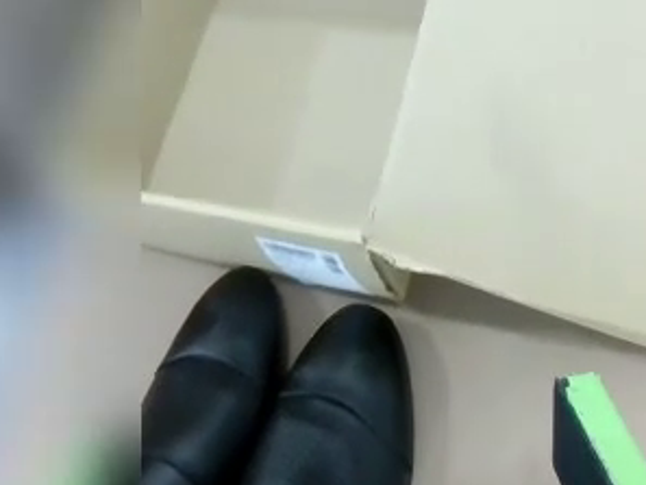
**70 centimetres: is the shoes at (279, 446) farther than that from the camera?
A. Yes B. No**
B.

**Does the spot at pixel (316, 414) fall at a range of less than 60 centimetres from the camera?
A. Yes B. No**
A.

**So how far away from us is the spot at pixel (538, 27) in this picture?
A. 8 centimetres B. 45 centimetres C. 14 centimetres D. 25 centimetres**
B.

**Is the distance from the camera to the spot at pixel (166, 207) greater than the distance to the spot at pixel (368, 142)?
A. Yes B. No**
B.

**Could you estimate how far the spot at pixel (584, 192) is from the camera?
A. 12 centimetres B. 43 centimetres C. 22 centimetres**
B.

